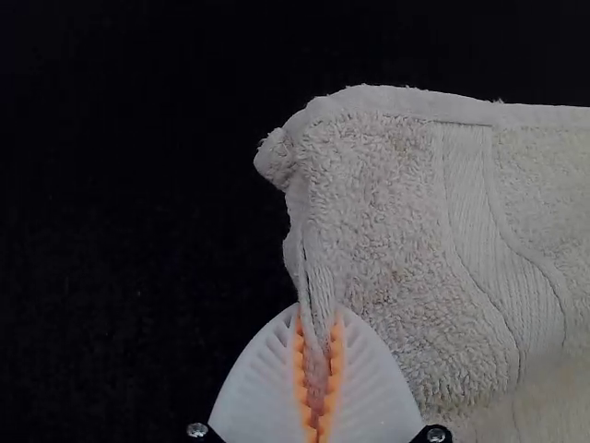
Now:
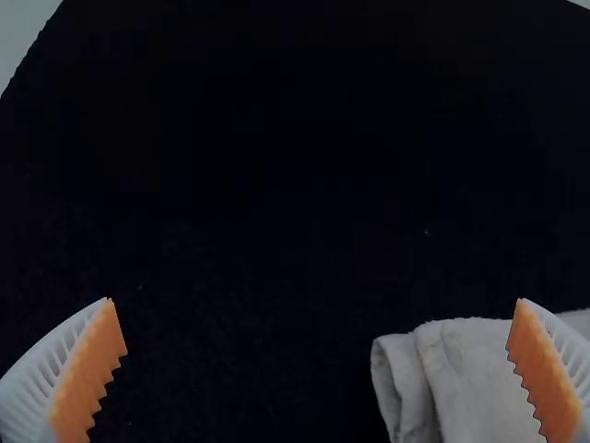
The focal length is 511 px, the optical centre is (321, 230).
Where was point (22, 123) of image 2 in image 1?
out of view
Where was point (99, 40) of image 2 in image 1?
out of view
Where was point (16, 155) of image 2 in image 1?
out of view
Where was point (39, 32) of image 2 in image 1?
out of view
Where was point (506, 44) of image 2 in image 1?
out of view
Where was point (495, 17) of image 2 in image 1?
out of view
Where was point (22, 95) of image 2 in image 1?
out of view
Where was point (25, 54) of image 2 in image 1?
out of view
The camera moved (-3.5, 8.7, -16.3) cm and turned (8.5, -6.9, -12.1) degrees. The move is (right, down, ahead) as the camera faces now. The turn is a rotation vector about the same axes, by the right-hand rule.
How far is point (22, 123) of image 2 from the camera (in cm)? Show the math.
Match in image 1: out of view, so can't triangulate
Estimated depth ≈ 30.8 cm
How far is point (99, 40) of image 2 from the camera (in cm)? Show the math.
Match in image 1: out of view, so can't triangulate
Estimated depth ≈ 38.5 cm
